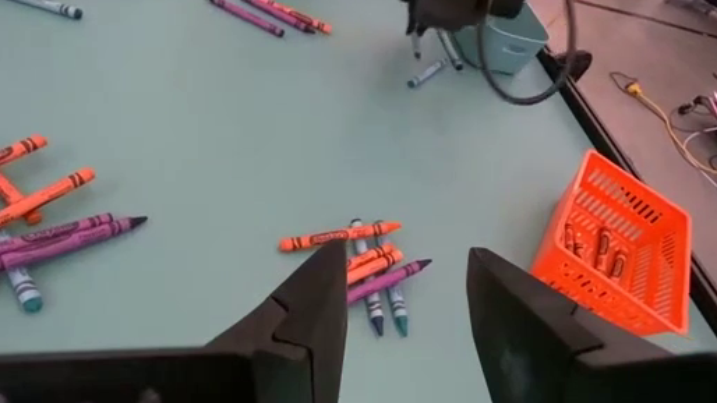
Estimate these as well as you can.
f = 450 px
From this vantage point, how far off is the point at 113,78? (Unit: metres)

0.359 metres

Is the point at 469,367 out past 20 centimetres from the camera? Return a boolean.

true

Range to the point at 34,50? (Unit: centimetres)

35.0 centimetres

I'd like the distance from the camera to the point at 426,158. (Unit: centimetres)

41.9 centimetres

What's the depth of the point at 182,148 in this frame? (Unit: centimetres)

33.9 centimetres

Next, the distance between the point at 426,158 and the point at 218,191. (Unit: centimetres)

19.2 centimetres

